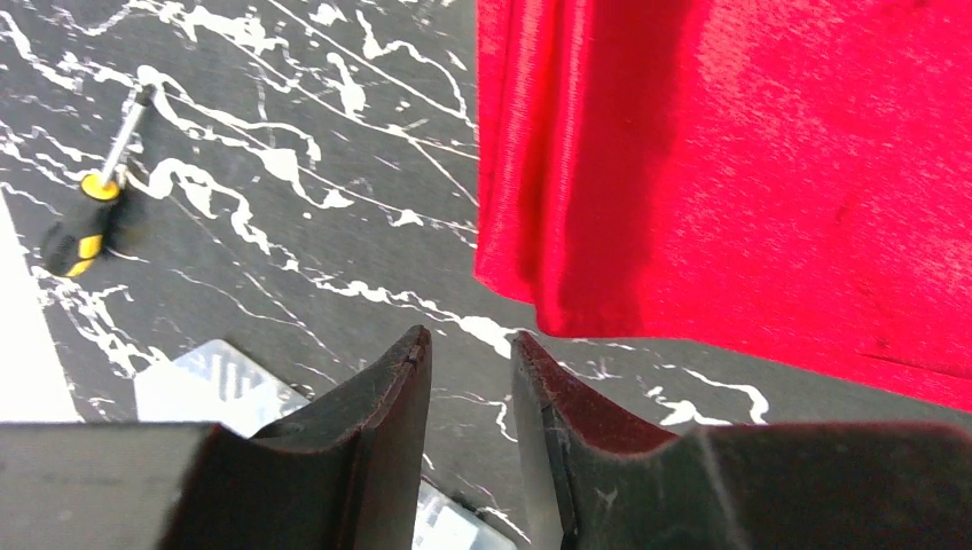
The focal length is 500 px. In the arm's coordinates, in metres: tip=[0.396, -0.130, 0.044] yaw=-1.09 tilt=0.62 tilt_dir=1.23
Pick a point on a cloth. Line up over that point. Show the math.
Cloth: pixel (727, 138)
Going straight down, the gripper lands at: (509, 295)
Gap right in the image ≈ 0.058 m
Gap up in the image ≈ 0.060 m
Image right, in the arm's axes = (cos(yaw), sin(yaw)) = (cos(-1.09), sin(-1.09)) = (0.462, -0.887)
Image up, in the arm's axes = (-sin(yaw), cos(yaw)) = (0.887, 0.462)
Move = gap right × image right + gap up × image up = 0.058 × (0.462, -0.887) + 0.060 × (0.887, 0.462) = (0.080, -0.024) m
Goal = tip + move = (0.396, -0.130) + (0.080, -0.024) = (0.476, -0.154) m
Distance to move = √(0.080² + (-0.024)²) = 0.084 m
Lined up before the move (within 0.02 m)? 0.084 ≥ 0.02, so no
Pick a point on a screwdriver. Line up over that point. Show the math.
Screwdriver: pixel (72, 240)
Going straight down, the gripper lands at: (509, 295)
Gap right in the image ≈ -0.248 m
Gap up in the image ≈ -0.015 m (as if seen from straight overhead; perspective puts the point's pixel above the landing spot)
Image right, in the arm's axes = (cos(yaw), sin(yaw)) = (cos(-1.09), sin(-1.09)) = (0.462, -0.887)
Image up, in the arm's axes = (-sin(yaw), cos(yaw)) = (0.887, 0.462)
Move = gap right × image right + gap up × image up = -0.248 × (0.462, -0.887) + (-0.015) × (0.887, 0.462) = (-0.128, 0.213) m
Goal = tip + move = (0.396, -0.130) + (-0.128, 0.213) = (0.268, 0.083) m
Distance to move = √((-0.128)² + 0.213²) = 0.249 m
Lined up before the move (within 0.02 m)? 0.249 ≥ 0.02, so no
